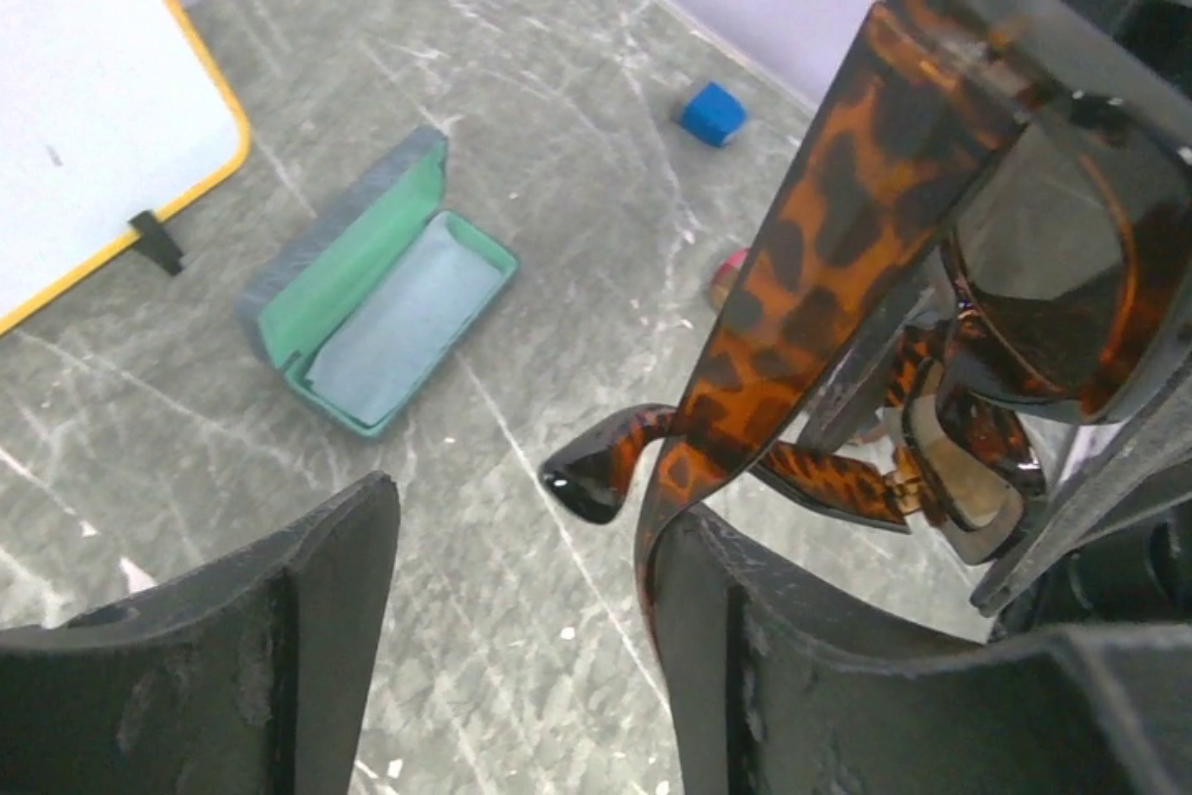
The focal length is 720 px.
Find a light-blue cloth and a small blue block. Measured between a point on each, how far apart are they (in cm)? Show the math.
Light-blue cloth: pixel (378, 355), depth ≈ 43.2 cm
Small blue block: pixel (714, 115), depth ≈ 56.2 cm
Gap in the image plane ≈ 30.6 cm
Depth gap = 56.2 - 43.2 = 13.0 cm
Distance = sqrt(gap in the image plane^2 + depth gap^2) = sqrt(30.6^2 + 13.0^2) = 33.2 cm
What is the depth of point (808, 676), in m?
0.058
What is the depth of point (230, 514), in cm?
38.7
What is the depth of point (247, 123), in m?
0.487
